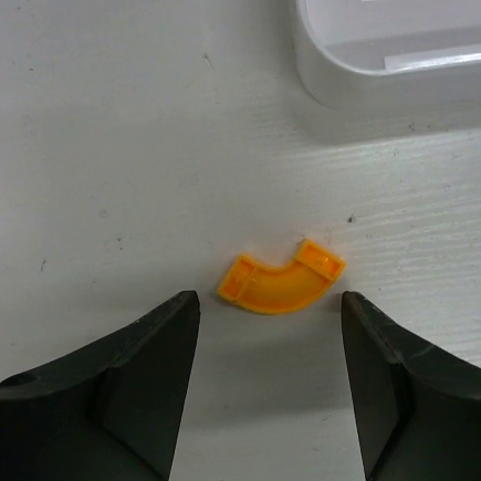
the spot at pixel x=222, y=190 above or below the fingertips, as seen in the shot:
above
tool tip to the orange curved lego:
6 millimetres
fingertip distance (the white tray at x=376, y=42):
93 millimetres
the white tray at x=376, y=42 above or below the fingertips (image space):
above
